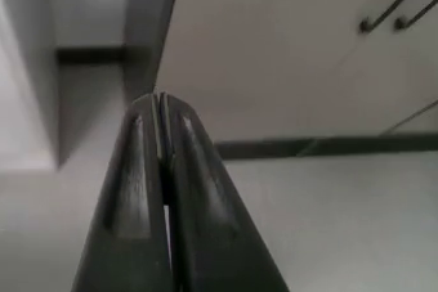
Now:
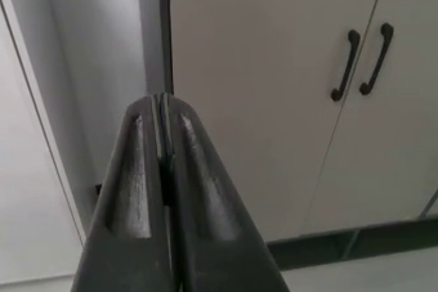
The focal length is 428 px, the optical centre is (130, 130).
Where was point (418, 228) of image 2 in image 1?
[371, 145]
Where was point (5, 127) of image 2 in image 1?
out of view
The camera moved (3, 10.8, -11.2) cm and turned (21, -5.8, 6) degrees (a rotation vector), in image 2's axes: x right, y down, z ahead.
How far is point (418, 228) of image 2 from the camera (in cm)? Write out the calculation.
Match in image 1: (371, 145)
Lens distortion: small
Without the rotation = (371, 145) rotated by (-21, 5.8, -6) degrees = (463, 286)
Parallax in y = 286 - 228 = 58 px
Pixels from centre = 286 - 130 = 156 px
Depth = (focal length * move down - pixels from centre * move ahead) / parallax = (428 * 10.8 - 156 * (-11.2)) / 58 = (4622.4 - (-1747.2)) / 58 = 6369.6 / 58 = 109.8 cm
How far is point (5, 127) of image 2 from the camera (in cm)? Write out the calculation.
Match in image 1: out of view, so can't triangulate
Depth ≈ 68.0 cm
